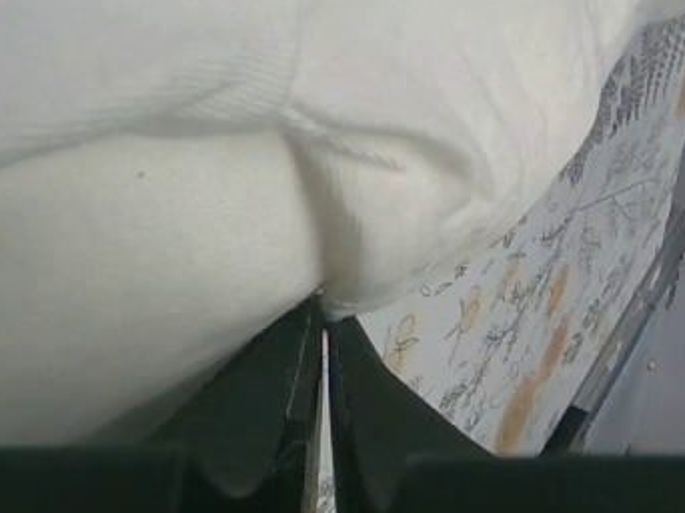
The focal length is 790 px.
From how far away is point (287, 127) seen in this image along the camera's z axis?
10.3 cm

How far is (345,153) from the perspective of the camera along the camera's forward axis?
10.9 cm

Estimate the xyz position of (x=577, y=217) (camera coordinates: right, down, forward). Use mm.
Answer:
(92, -15, 308)

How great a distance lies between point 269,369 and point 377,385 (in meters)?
0.01

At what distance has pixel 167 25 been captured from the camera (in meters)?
0.08

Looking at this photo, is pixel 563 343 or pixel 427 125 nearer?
pixel 427 125

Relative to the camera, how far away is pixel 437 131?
119 millimetres

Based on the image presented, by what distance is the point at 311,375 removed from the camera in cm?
10.9

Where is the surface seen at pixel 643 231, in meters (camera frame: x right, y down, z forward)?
(0.169, -0.014, 0.442)

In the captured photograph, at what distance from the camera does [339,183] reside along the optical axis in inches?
4.37

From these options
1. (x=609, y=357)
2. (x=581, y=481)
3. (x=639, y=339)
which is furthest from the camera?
(x=639, y=339)

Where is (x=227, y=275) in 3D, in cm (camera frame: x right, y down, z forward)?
(-1.5, 0.2, 10.5)

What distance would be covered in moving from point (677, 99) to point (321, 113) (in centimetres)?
35.3

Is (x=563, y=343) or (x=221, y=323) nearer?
(x=221, y=323)

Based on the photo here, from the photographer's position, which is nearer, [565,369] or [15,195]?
[15,195]

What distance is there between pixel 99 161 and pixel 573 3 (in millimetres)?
115

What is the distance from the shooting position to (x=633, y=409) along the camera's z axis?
633 millimetres

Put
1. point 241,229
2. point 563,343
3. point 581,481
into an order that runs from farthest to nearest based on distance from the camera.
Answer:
point 563,343 → point 241,229 → point 581,481

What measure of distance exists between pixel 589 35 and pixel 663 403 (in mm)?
554

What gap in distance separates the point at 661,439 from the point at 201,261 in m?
0.67

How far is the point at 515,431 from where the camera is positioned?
1.089ft

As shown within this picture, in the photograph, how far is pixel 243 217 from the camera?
10.4 centimetres
